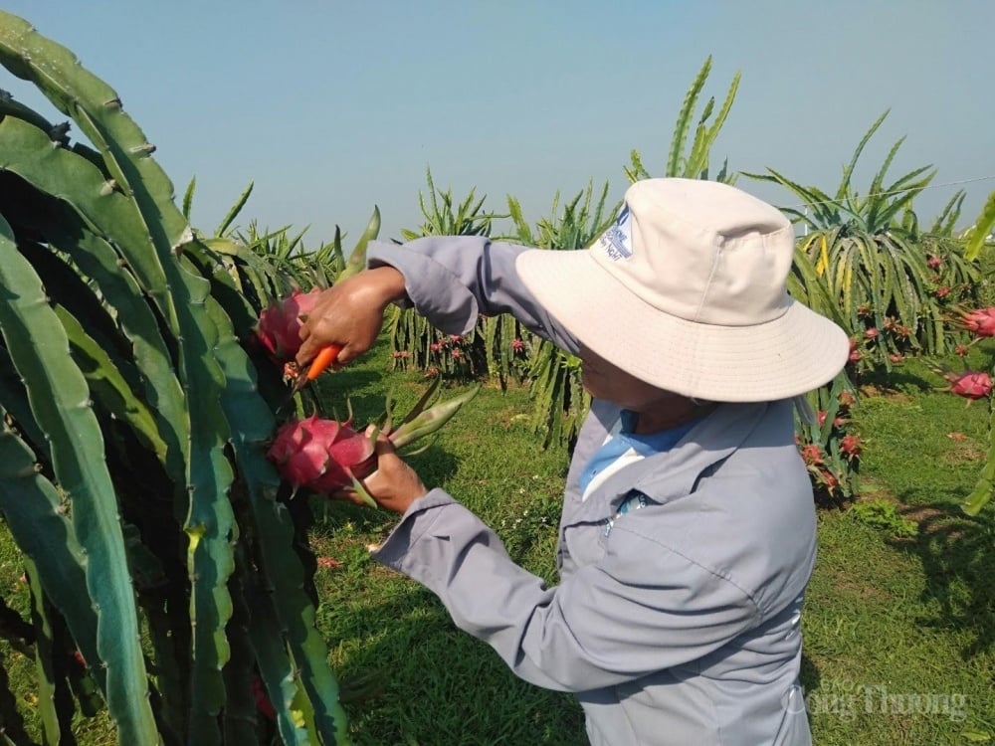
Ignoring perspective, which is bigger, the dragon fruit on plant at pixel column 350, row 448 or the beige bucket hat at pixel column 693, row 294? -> The beige bucket hat is bigger.
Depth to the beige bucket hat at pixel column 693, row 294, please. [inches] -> 46.5 inches, roughly.
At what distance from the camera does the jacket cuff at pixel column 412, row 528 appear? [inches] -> Looks like 48.8 inches.
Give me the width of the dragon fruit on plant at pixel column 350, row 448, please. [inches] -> 3.5 inches wide.
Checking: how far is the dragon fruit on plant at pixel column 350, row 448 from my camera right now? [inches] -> It's about 43.8 inches away.
